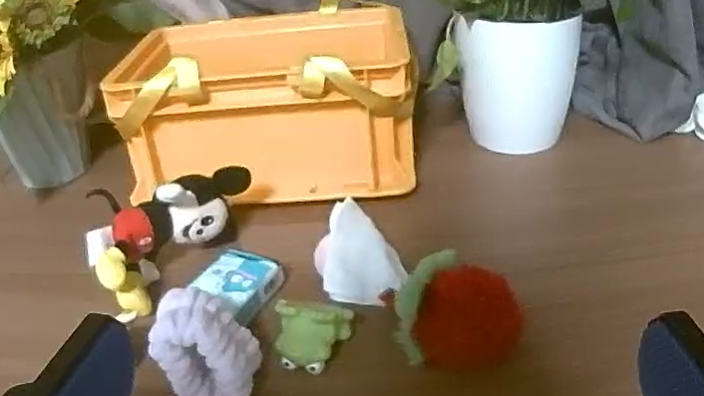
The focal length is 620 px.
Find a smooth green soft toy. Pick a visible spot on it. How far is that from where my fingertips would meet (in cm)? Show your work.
Where the fingertips would meet: at (390, 305), depth ~ 12.9 cm
Smooth green soft toy: at (312, 329), depth ~ 38.3 cm
Ahead = object depth - fingertip depth = 38.3 - 12.9 = 25.4 cm
Right of the fingertips ~ -4.8 cm
Down from the fingertips ~ 8.9 cm
Total distance = sqrt(ahead**2 + right**2 + down**2) = sqrt(25.4**2 + (-4.8)**2 + 8.9**2) = 27.3 cm
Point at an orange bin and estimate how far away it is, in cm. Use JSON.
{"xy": [306, 100], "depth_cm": 52.3}
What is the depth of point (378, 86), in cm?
51.9
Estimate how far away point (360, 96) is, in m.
0.510
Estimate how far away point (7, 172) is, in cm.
67.8
